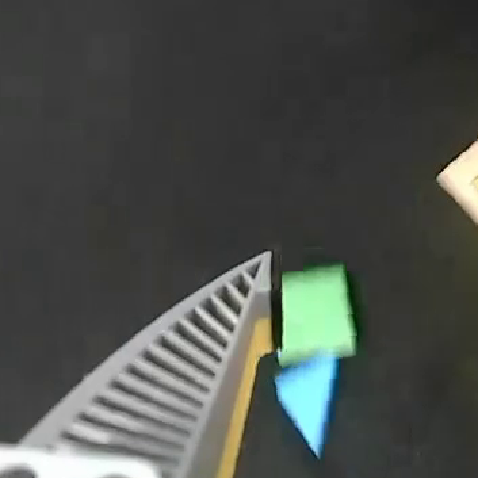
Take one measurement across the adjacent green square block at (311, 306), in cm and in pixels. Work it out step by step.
True size: about 3.6 cm
Opposite edges: (307, 271), (318, 353)
Size in pixels = sqrt((318 - 307)^2 + (353 - 271)^2) = 83 px
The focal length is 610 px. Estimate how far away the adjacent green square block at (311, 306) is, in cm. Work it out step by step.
Depth = focal length * true size / size in pixels = 610 * 3.6 / 83 = 26.5 cm
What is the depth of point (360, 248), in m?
0.271
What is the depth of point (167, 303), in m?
0.286
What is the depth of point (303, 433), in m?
0.282
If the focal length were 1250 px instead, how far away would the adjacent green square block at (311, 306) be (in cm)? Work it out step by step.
Depth = focal length * true size / size in pixels = 1250 * 3.6 / 83 = 54.2 cm
